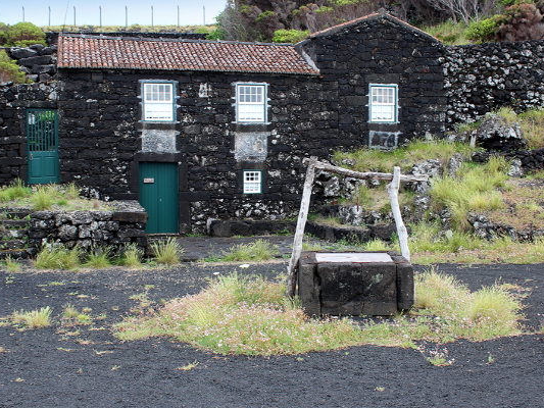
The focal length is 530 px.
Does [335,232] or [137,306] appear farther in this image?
[335,232]

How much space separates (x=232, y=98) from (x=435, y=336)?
1146 centimetres

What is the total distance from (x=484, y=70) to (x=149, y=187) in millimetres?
12047

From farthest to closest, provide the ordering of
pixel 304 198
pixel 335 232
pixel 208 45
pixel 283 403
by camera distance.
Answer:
pixel 208 45 → pixel 335 232 → pixel 304 198 → pixel 283 403

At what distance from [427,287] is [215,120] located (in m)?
9.90

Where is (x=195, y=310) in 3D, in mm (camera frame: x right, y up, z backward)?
(-1003, -1399, -6991)

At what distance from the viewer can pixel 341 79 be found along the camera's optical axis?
16865 mm

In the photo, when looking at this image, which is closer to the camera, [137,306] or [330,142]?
[137,306]

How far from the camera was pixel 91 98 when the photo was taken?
602 inches

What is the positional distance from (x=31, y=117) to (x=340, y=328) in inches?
495

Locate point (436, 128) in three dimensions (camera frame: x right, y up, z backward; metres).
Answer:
(5.46, 2.53, -17.55)

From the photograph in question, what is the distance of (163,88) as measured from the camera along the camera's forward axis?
52.1 ft

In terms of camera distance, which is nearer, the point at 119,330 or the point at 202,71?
the point at 119,330

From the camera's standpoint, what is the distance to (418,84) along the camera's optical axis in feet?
57.1

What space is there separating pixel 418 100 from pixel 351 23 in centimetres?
334

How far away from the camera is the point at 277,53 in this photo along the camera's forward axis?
17.4 meters

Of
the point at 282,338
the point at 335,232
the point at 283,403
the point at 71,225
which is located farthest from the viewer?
the point at 335,232

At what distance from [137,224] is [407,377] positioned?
7.91m

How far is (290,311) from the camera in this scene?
6.65 meters

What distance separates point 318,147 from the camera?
1697 cm

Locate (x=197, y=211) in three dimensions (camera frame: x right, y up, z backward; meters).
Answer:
(-2.28, -0.23, -16.33)

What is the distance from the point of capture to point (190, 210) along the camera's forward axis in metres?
16.3

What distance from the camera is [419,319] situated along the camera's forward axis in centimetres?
685
